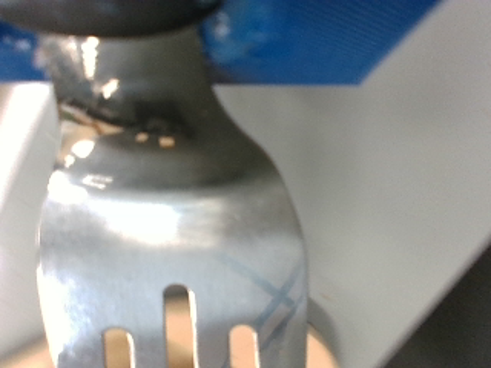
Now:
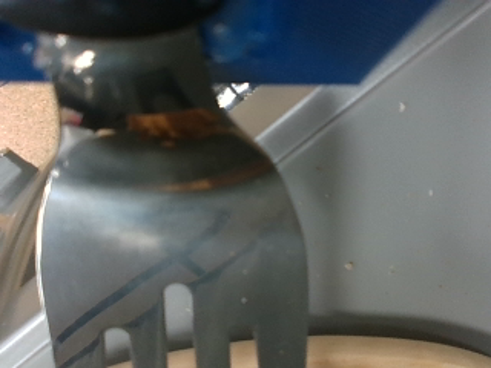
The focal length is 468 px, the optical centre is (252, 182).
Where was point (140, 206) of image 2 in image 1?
moved
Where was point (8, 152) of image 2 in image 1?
out of view
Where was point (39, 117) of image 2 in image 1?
out of view
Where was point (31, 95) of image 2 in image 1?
out of view
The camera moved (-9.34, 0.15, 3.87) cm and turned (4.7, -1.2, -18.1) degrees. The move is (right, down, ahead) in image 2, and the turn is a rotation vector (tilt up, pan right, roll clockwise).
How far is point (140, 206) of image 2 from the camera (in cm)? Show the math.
In image 1: it moved, so can't triangulate
Estimated depth ≈ 7.5 cm
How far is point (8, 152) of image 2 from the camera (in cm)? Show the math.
In image 1: out of view, so can't triangulate
Estimated depth ≈ 26.7 cm
